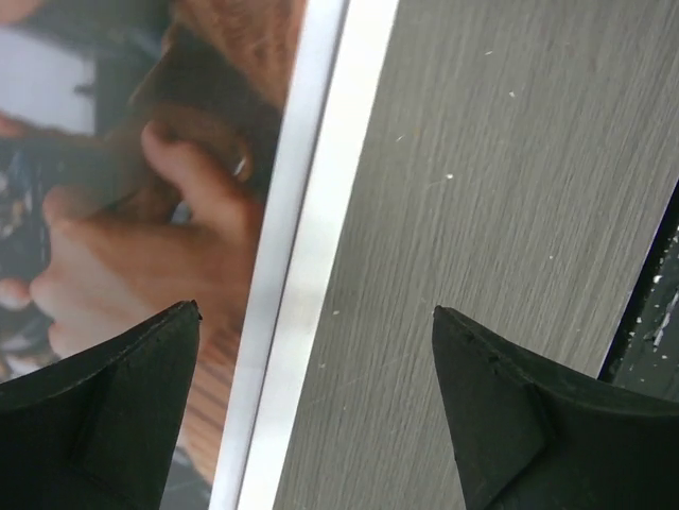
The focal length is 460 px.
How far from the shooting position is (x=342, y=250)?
24.4 cm

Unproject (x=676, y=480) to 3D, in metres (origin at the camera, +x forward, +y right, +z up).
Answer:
(0.052, 0.038, -0.025)

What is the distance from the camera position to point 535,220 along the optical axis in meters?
0.253

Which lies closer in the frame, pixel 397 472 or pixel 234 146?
pixel 234 146

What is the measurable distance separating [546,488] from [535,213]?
201 mm

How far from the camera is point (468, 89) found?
22.7 centimetres

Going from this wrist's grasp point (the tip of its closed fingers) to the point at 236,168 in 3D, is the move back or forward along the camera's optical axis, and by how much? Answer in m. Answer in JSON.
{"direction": "forward", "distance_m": 0.067}

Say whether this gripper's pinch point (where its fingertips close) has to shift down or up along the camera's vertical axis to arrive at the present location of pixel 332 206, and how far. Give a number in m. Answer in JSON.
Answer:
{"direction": "up", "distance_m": 0.042}

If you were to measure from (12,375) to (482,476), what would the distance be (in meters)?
0.247

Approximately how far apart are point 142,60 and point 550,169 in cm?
20.7

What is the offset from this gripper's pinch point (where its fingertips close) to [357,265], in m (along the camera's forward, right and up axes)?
(0.100, 0.017, 0.013)

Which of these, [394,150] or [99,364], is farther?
[394,150]

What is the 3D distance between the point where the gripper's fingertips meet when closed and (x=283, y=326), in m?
0.096

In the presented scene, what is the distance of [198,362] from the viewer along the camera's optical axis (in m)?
0.246

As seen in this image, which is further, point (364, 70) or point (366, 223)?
point (366, 223)

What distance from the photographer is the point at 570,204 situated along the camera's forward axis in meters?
0.253

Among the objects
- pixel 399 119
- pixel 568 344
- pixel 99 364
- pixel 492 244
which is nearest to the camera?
pixel 99 364

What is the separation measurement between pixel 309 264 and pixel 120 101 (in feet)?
0.377

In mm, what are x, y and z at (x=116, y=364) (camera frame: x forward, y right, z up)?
(89, -44, -22)

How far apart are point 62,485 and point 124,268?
17.0 cm

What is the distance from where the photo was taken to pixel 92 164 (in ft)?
0.685

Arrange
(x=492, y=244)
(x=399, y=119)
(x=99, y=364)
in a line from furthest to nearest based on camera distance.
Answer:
(x=492, y=244), (x=399, y=119), (x=99, y=364)

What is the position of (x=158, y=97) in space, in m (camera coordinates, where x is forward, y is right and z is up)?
(0.203, -0.082, 0.071)

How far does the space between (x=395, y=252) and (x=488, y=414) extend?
0.155 metres

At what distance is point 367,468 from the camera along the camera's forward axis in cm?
29.3

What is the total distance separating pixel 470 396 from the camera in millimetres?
111

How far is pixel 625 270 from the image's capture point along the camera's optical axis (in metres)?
0.271
